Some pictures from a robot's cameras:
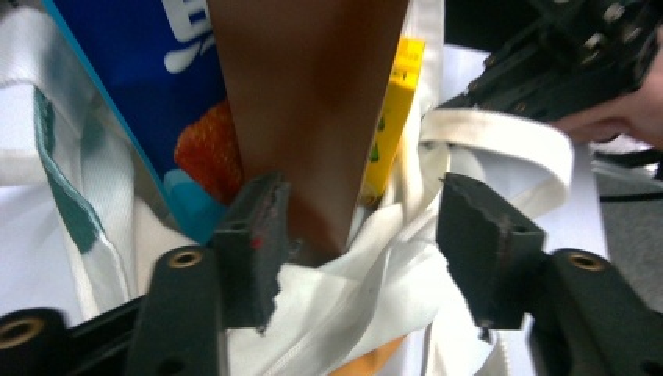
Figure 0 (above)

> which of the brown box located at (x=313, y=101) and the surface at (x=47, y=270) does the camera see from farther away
surface at (x=47, y=270)
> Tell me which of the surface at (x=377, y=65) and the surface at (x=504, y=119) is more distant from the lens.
surface at (x=504, y=119)
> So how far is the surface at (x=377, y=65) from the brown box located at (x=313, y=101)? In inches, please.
1.0
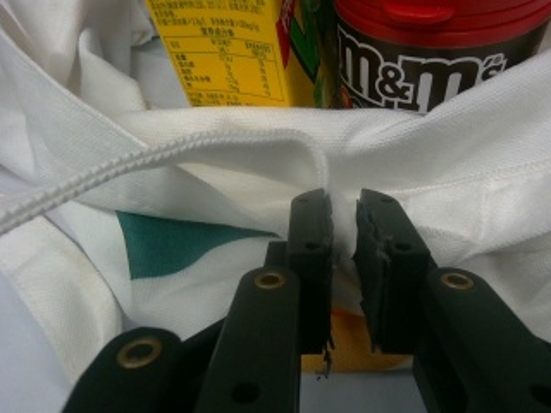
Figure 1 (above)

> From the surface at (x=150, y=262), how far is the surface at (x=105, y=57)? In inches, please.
5.1
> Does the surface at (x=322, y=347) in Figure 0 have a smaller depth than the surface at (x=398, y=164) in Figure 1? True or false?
False.
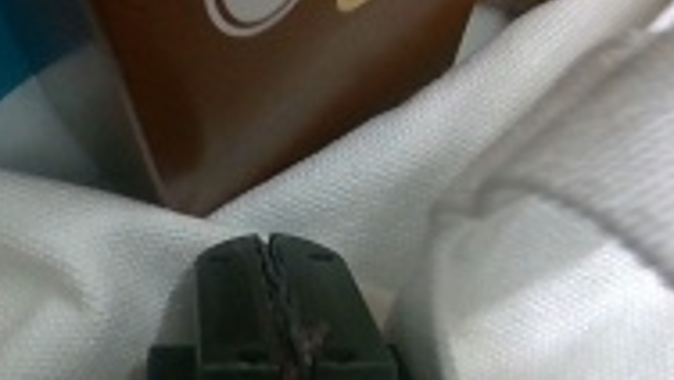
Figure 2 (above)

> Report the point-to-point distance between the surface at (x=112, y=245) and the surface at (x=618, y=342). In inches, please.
2.4
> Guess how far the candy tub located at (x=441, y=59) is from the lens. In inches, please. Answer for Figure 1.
3.8
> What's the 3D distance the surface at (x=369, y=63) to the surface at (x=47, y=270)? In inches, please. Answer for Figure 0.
9.0
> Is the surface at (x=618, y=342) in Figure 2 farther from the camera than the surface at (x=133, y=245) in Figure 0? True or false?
False.
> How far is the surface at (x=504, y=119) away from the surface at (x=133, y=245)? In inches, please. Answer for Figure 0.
7.9
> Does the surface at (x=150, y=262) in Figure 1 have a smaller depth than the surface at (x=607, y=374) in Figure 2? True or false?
False.
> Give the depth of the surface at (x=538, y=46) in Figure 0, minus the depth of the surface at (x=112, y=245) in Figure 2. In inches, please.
4.8
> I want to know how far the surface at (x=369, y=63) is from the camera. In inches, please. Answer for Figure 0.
3.5
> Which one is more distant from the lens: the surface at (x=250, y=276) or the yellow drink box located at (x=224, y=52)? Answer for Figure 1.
yellow drink box located at (x=224, y=52)
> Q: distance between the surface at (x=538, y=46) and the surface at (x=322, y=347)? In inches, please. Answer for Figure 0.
8.7
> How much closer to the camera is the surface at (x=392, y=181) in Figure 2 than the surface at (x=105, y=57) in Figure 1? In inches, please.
3.7
